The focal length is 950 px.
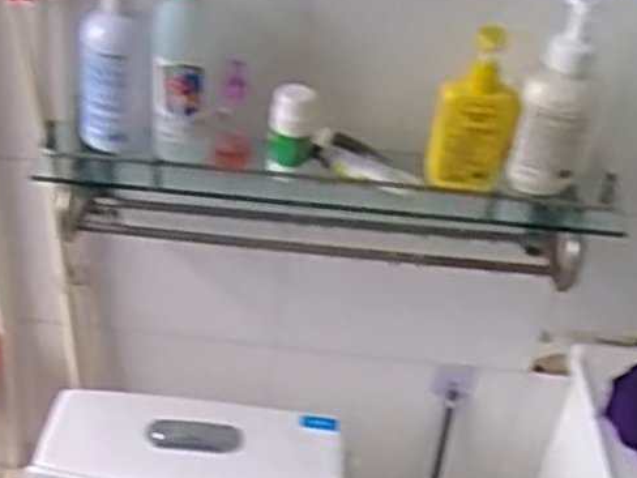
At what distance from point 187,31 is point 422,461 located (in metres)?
0.74

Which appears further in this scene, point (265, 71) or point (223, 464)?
point (223, 464)

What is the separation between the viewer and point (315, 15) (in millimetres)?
914

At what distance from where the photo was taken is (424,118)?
1.02 metres

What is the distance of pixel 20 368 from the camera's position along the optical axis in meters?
1.27

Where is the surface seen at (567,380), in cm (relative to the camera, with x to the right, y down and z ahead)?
(32.7, 18.9, 128.2)

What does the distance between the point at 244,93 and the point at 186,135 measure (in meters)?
0.08

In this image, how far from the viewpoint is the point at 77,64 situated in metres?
0.97

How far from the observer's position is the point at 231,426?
112.3 centimetres

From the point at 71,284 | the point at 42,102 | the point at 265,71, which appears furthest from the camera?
the point at 71,284

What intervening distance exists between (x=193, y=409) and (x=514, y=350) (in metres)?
0.43

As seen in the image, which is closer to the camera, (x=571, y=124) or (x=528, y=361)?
(x=571, y=124)

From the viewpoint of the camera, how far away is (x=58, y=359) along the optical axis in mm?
1268

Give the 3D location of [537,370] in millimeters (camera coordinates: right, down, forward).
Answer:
(286, 175, 1276)

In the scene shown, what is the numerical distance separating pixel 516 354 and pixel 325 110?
1.526ft

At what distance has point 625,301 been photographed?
47.25 inches

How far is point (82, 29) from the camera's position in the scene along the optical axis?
920 mm

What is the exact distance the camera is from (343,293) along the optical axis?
1213 mm

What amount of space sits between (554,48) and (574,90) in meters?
0.04

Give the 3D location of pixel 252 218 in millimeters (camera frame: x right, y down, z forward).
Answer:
(-76, -22, 1075)

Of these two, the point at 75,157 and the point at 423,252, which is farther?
the point at 423,252

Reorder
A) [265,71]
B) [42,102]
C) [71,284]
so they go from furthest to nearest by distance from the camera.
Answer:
[71,284], [42,102], [265,71]

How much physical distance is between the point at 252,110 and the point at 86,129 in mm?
186
